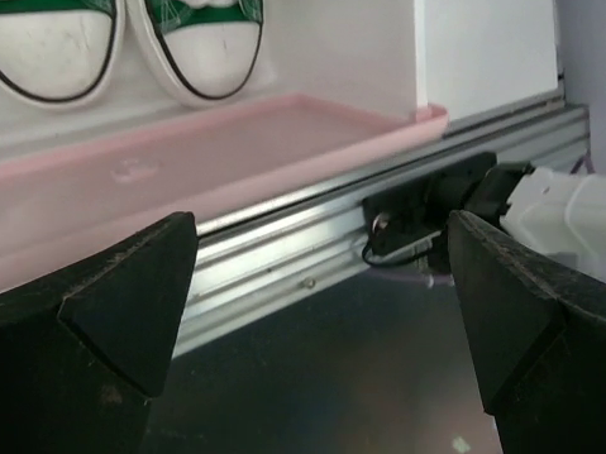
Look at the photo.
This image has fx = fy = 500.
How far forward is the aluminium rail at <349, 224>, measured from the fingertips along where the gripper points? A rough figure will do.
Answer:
For the fingertips to be even with the aluminium rail at <349, 224>, the arm must advance 20 cm.
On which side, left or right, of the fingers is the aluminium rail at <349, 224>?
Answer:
In this image, the aluminium rail at <349, 224> sits on the gripper's right.
